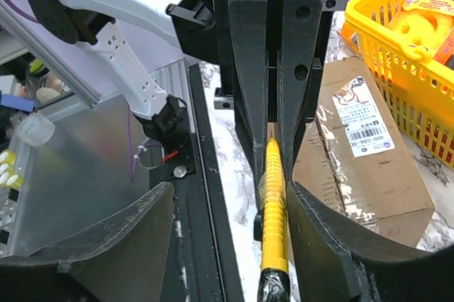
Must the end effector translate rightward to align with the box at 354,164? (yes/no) Yes
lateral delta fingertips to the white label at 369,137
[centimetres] right by 16.8
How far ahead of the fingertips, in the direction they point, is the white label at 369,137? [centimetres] 19.0
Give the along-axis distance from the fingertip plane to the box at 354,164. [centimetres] 15.7
